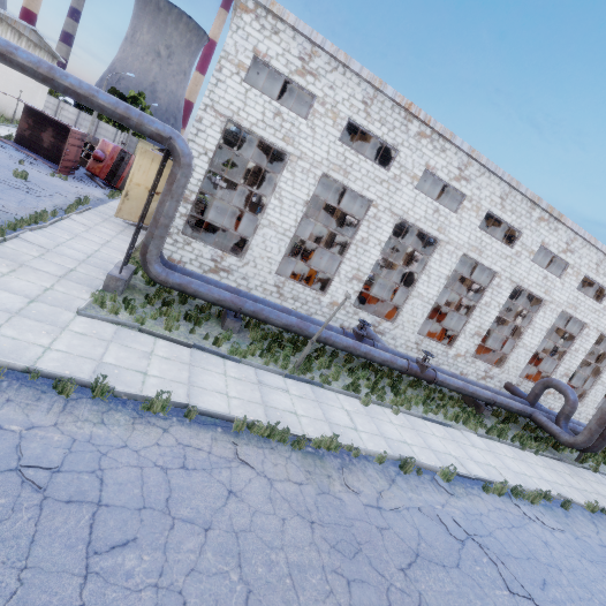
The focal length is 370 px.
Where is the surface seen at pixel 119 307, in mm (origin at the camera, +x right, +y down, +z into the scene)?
(-5178, 112, 10613)

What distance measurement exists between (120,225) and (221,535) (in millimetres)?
18609

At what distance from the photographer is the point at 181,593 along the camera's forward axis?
4.68 meters

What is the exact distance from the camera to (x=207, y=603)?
186 inches

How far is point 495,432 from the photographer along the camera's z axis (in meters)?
16.0

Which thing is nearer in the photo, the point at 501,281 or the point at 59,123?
the point at 501,281

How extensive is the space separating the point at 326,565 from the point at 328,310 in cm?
1356

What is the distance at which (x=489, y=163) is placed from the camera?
18060 mm

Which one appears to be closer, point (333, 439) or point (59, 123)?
point (333, 439)

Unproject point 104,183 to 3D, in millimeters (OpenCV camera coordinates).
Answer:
(-15837, -9538, 30079)

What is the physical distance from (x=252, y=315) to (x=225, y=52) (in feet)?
33.1

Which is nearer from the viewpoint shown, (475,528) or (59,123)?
(475,528)

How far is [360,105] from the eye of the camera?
16.0 meters

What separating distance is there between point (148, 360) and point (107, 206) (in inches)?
691

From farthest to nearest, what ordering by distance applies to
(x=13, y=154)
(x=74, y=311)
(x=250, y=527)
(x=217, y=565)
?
(x=13, y=154) → (x=74, y=311) → (x=250, y=527) → (x=217, y=565)

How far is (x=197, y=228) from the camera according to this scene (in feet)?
93.5

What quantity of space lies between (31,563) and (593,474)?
22888 millimetres

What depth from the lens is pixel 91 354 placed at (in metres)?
8.46

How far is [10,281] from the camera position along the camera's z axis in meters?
9.78

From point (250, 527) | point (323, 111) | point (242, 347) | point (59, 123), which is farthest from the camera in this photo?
point (59, 123)

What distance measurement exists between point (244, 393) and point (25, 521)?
554 centimetres

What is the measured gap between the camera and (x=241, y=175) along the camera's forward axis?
33.0 m

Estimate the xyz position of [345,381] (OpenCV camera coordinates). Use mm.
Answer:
(1620, 3005, 13997)
